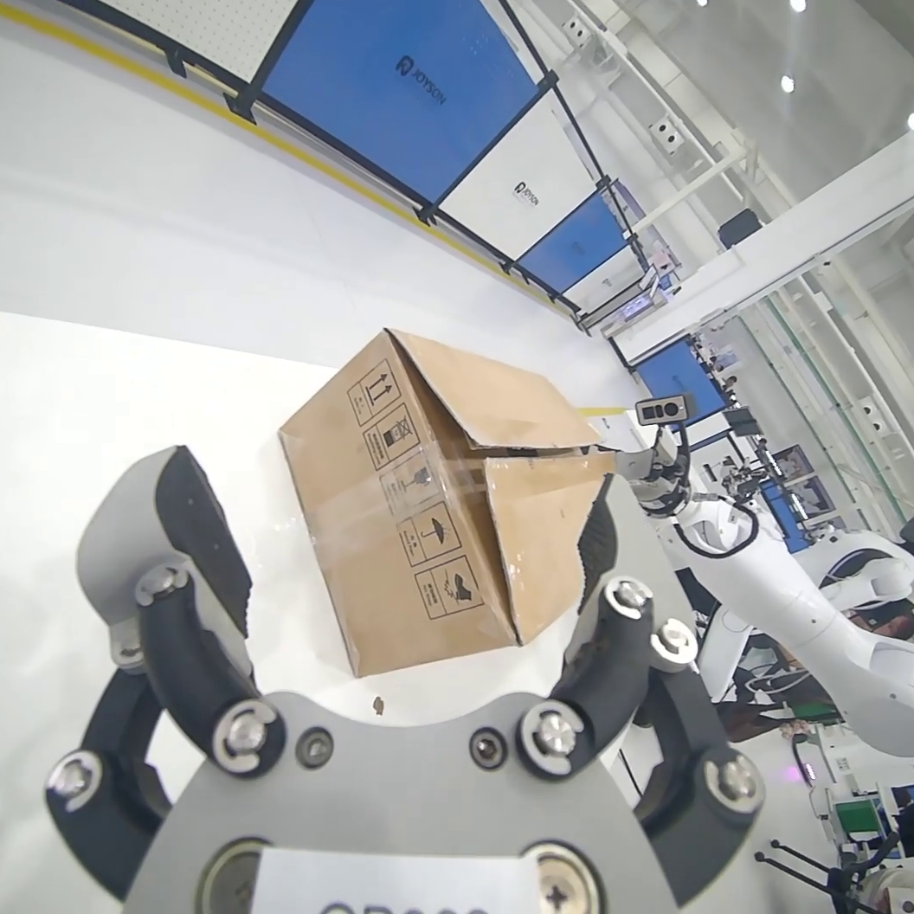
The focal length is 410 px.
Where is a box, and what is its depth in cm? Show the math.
Position in the image: (445, 480)
Opposite edges: (411, 335), (506, 644)
Span in the image = sqrt((506 - 411)^2 + (644 - 335)^2) = 323 px
True span: about 23.1 cm
Distance from the camera = focal length * true span / span in the image = 410 * 23.1 / 323 = 29.3 cm
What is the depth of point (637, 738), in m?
1.773
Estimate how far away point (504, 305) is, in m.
3.421
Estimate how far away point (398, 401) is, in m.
0.310
